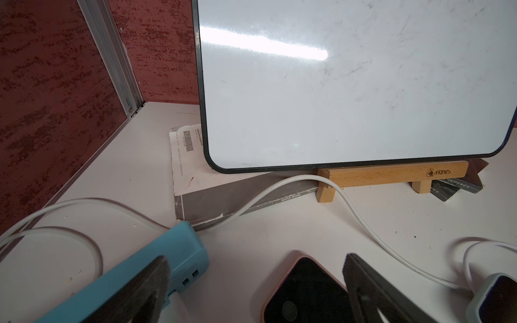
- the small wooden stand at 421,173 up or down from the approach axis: Down.
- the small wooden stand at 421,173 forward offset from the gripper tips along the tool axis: 5.1 in.
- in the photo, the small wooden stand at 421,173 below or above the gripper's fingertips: Above.
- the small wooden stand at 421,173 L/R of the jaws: Right.
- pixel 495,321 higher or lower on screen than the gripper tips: Lower.
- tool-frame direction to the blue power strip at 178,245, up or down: Down.
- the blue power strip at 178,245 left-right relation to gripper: Left.
